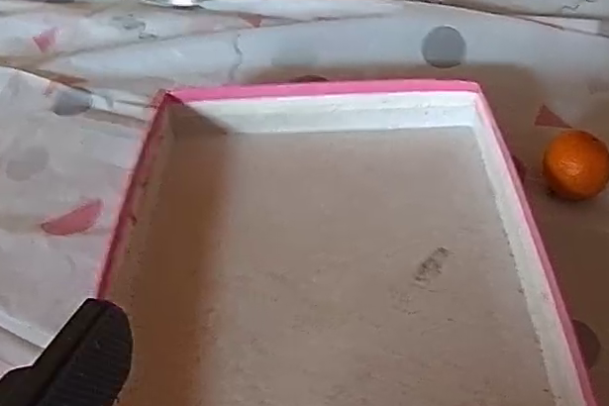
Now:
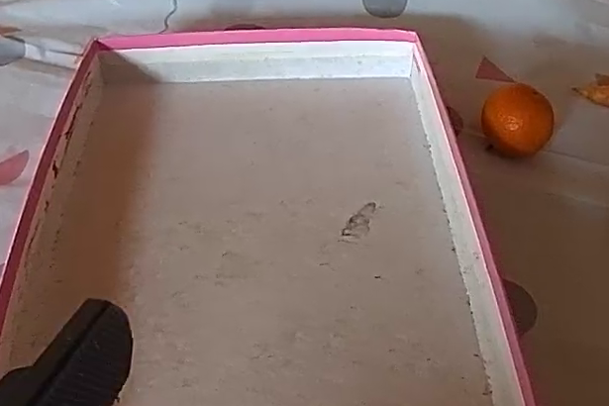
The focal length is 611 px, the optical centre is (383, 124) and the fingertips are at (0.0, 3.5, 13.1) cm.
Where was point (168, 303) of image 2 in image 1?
[248, 347]
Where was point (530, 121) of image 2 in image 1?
[589, 165]
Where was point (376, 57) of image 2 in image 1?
[441, 107]
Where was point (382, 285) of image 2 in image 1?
[454, 327]
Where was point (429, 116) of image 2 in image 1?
[493, 163]
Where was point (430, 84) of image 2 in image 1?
[493, 133]
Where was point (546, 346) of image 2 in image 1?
out of view
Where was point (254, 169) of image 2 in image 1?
[327, 218]
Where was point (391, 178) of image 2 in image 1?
[458, 224]
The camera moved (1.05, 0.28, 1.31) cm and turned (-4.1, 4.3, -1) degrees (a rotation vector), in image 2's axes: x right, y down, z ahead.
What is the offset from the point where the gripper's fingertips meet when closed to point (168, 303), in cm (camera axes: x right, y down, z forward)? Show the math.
Same point in image 1: (248, 347)
Lens distortion: too large to triangulate
Depth by eye ≈ 22.6 cm
Right of the camera ≈ -8.6 cm
Down from the camera ≈ 7.1 cm
From the fingertips = (right, down, depth) − fingertips = (-8.6, 7.1, 22.6) − (0.0, 3.5, 13.1) = (-8.6, 3.6, 9.5) cm
If I closed now, would that point be between the fingertips? no
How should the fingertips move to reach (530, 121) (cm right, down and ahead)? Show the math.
Same point in image 1: (589, 165)
Lens distortion: small
Corrected for the turn = (589, 165) rotated by (4.1, -4.3, 1) degrees = (538, 124)
Parallax in x = 538 − 530 = 8 px, too small to triangulate
Depth by eye ≈ 30.0 cm
Right of the camera ≈ 7.4 cm
Down from the camera ≈ -0.2 cm
From the fingertips = (right, down, depth) − fingertips = (7.4, -0.2, 30.0) − (0.0, 3.5, 13.1) = (7.4, -3.7, 16.9) cm
If I closed now, would that point be between the fingertips? no
